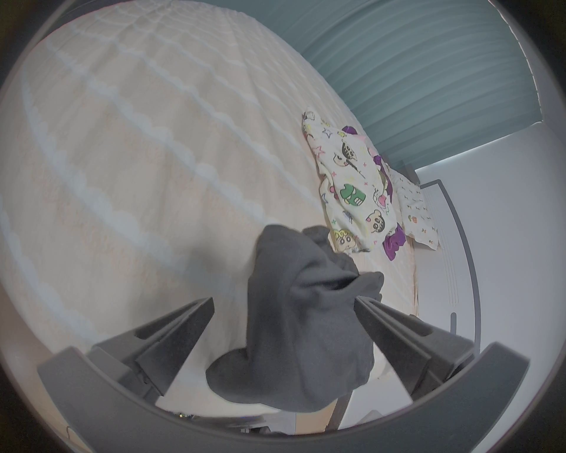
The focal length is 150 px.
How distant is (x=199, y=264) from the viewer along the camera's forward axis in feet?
0.350

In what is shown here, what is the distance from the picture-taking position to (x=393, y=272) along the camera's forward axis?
1.519 feet

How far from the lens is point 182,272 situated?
9.7 centimetres

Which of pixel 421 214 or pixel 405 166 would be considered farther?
pixel 405 166

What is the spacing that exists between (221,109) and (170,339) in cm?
21.8

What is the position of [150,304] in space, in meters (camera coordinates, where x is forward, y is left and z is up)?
(0.077, 0.090, -0.053)

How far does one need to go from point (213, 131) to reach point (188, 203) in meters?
0.087

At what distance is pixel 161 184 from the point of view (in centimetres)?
9.8

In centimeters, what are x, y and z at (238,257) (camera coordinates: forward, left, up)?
(13.1, 3.8, -2.7)

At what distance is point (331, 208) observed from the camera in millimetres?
224

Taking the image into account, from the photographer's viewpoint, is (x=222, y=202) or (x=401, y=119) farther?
(x=401, y=119)

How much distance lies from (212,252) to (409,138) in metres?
1.895

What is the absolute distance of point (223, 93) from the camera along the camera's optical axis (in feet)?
0.516

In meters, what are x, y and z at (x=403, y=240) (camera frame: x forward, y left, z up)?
(0.469, -0.440, -0.049)

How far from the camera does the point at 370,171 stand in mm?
283

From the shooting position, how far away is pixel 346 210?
237 millimetres

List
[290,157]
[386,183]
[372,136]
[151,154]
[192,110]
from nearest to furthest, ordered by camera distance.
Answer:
[151,154] < [192,110] < [290,157] < [386,183] < [372,136]

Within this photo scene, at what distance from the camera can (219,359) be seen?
9.2cm

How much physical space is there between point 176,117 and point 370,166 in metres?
0.340

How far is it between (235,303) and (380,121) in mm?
1738

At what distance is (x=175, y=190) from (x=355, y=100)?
1.618 meters

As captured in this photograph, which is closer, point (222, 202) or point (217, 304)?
point (217, 304)

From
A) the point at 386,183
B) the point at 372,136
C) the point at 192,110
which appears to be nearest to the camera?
the point at 192,110
